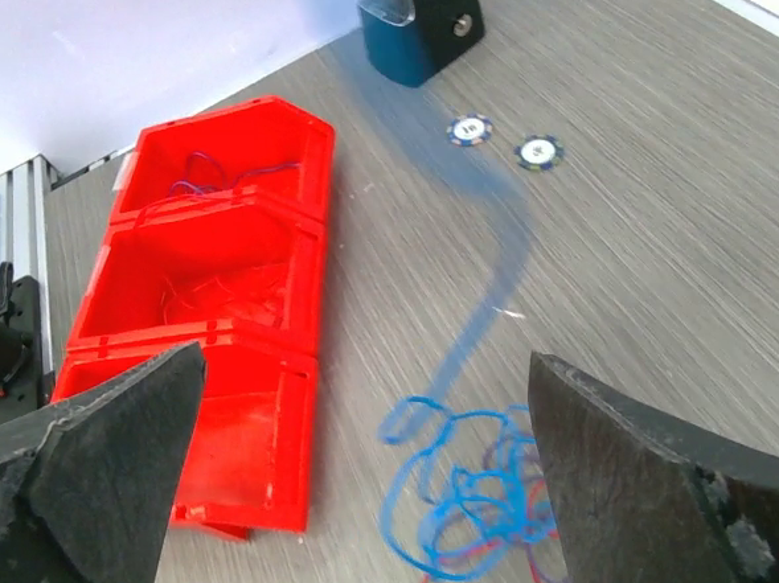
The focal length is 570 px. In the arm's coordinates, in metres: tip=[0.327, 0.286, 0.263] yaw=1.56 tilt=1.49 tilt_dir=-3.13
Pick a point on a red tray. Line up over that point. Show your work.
Red tray: pixel (263, 144)
Going straight down, the gripper lands at: (473, 549)
Gap right in the picture ≈ -0.160 m
Gap up in the picture ≈ 0.364 m
Picture right, in the arm's axes = (cos(yaw), sin(yaw)) = (cos(1.56), sin(1.56)) = (0.011, 1.000)
Picture up, in the arm's axes = (-sin(yaw), cos(yaw)) = (-1.000, 0.011)
Move = gap right × picture right + gap up × picture up = -0.160 × (0.011, 1.000) + 0.364 × (-1.000, 0.011) = (-0.366, -0.156) m
Target = tip + move = (0.327, 0.286) + (-0.366, -0.156) = (-0.039, 0.130) m
Distance to move = √((-0.366)² + (-0.156)²) = 0.398 m
Lined up before moving (within 0.02 m)? 0.398 ≥ 0.02, so no
